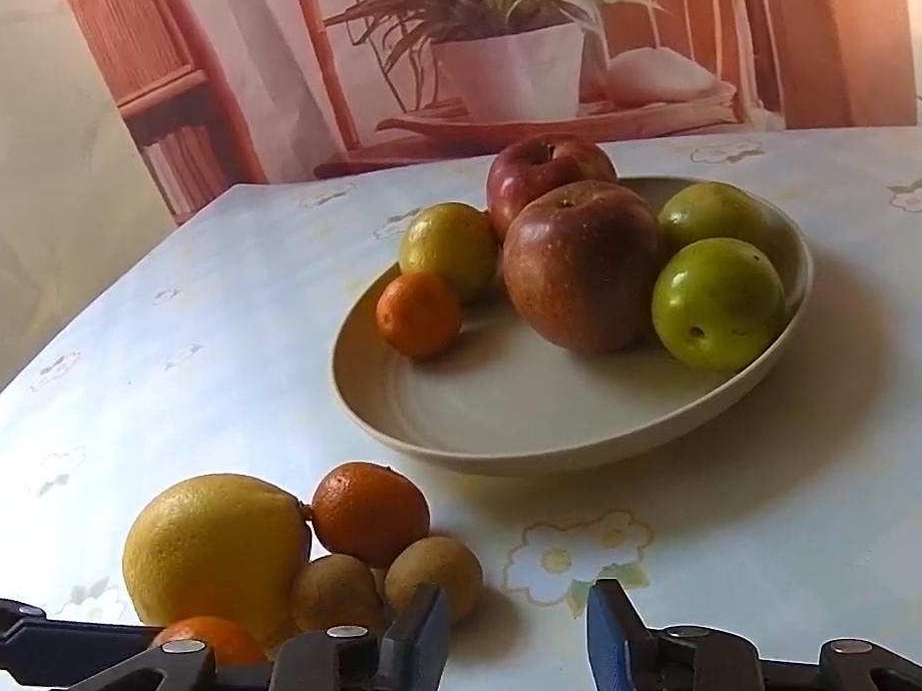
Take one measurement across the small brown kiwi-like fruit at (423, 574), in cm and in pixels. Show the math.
True size: about 2.7 cm
Edges: (390, 567), (482, 587)
Size in the image = sqrt((482 - 390)^2 + (587 - 567)^2) = 94 px
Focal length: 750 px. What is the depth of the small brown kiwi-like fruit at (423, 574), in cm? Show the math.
Distance = focal length * true size / size in the image = 750 * 2.7 / 94 = 21.5 cm
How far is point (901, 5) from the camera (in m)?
0.435
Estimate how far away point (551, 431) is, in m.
0.263
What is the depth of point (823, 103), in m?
0.516
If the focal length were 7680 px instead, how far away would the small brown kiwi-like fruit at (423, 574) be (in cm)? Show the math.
Distance = focal length * true size / size in the image = 7680 * 2.7 / 94 = 220.6 cm
